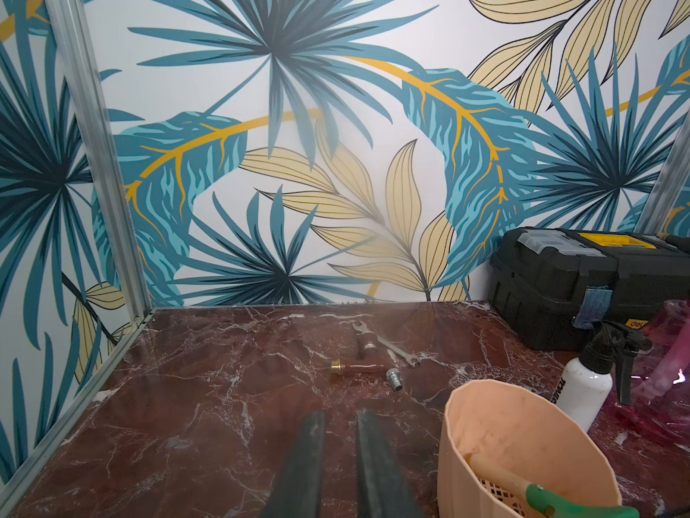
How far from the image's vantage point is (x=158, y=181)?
547mm

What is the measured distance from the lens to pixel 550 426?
0.31m

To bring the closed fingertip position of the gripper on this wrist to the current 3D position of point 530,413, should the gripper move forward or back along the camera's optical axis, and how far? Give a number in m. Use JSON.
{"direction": "forward", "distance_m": 0.227}

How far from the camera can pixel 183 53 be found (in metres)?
0.48

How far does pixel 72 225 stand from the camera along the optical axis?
45.5cm

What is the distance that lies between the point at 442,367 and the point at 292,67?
0.57 m

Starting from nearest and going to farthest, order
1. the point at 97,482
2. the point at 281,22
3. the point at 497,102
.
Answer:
the point at 97,482 → the point at 281,22 → the point at 497,102

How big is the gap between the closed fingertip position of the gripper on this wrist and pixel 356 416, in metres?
0.36

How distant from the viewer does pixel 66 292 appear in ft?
1.46

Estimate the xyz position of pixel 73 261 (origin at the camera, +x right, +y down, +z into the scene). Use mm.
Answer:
(-439, 4, 457)

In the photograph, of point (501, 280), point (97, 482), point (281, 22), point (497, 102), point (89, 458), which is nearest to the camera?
point (97, 482)

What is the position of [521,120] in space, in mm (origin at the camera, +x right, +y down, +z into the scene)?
(373, -274, 620)

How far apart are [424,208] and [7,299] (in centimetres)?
69.1

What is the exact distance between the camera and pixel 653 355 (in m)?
0.42

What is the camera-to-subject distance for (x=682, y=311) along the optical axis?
38.7cm

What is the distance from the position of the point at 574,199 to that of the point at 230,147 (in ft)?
2.58

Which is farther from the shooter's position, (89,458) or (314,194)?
(314,194)

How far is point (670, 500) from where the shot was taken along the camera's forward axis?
355 millimetres

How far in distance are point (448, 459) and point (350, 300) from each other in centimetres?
45.0

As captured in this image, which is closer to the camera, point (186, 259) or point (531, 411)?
point (531, 411)

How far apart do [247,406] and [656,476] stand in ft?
1.78

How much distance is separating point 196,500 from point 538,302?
589 mm

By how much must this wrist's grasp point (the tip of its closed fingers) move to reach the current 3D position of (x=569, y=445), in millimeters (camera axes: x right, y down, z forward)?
(224, 123, 197)

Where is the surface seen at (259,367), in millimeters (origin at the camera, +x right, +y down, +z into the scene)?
(-143, 171, 485)

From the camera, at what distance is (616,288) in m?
0.51

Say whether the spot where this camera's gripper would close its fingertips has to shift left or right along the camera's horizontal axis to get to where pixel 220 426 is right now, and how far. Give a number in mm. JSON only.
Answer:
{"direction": "left", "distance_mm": 167}
